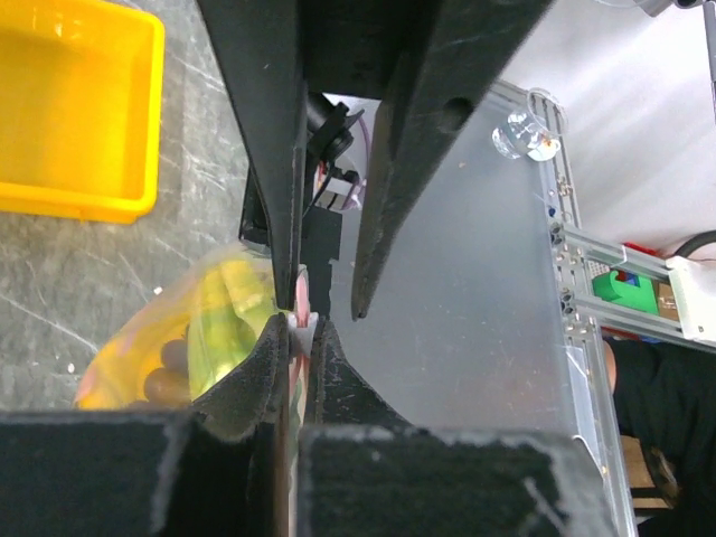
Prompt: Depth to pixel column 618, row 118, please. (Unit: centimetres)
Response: 127.1 cm or so.

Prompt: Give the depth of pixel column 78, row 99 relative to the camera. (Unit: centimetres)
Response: About 50.9 cm from the camera.

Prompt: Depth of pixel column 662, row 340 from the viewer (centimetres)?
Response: Approximately 86.6 cm.

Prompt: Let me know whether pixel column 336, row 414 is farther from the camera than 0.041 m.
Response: yes

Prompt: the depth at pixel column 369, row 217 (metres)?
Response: I'd estimate 0.149 m.

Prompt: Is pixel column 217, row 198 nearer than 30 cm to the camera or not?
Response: no

